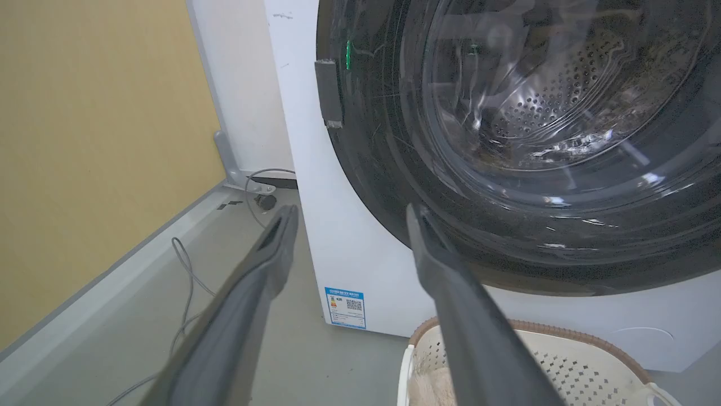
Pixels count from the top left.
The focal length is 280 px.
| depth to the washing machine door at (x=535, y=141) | 315 millimetres |
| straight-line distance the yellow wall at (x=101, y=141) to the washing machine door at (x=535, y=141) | 844 millimetres |
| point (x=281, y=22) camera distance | 262 millimetres |
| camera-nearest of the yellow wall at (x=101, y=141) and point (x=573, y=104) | point (x=573, y=104) |
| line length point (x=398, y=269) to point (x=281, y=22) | 342 millimetres |
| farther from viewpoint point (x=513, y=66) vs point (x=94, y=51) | point (x=94, y=51) |
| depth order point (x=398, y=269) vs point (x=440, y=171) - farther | point (x=398, y=269) |
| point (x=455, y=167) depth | 326 millimetres |
